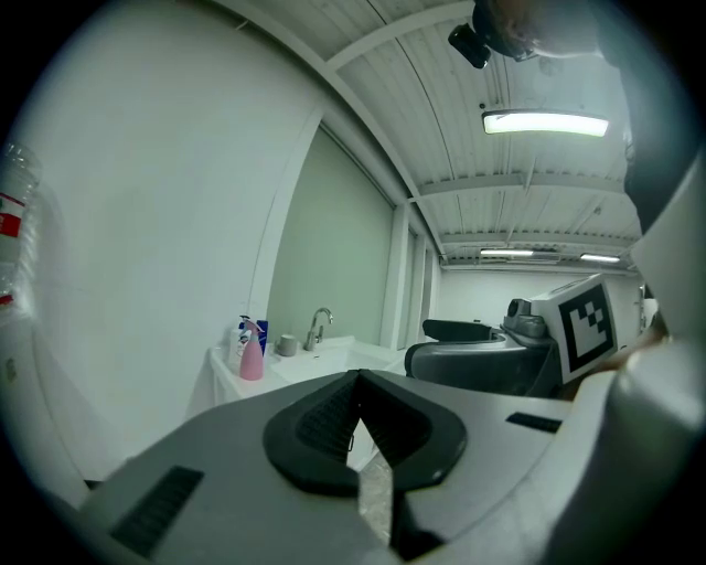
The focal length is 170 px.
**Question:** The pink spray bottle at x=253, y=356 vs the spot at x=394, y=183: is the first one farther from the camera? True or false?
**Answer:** False

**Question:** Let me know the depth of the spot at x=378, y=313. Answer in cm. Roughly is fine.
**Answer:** 201 centimeters

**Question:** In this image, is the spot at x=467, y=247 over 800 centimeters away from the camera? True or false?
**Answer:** False

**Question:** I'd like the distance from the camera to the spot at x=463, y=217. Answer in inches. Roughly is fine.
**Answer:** 110 inches

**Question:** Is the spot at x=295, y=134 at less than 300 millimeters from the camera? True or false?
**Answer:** False

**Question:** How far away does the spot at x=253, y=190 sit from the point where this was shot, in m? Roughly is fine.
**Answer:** 0.66 meters

